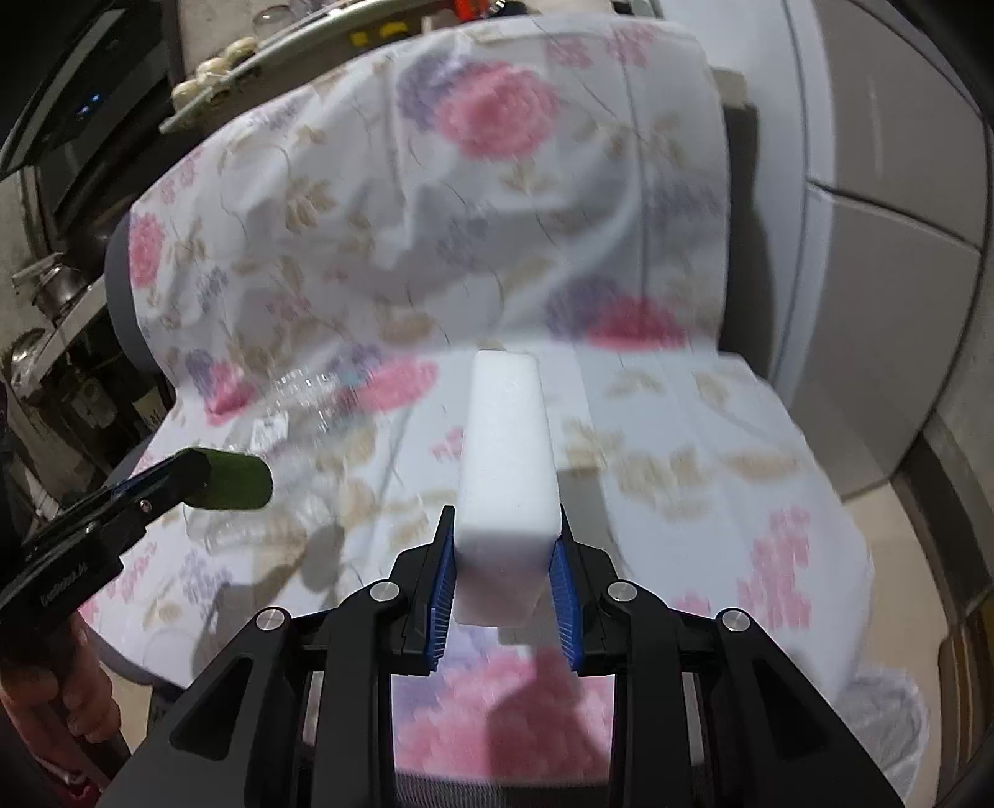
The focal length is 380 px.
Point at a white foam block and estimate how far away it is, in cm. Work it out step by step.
Pixel: (506, 459)
Endpoints: (458, 487), (558, 492)
Apparent size = sqrt((558 - 458)**2 + (492 - 487)**2) = 100 px
Physical size ~ 3.0 cm
Depth = focal length * physical size / apparent size = 380 * 3.0 / 100 = 11.4 cm
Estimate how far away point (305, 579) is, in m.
0.205
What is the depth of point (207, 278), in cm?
32.7
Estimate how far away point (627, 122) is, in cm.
24.6
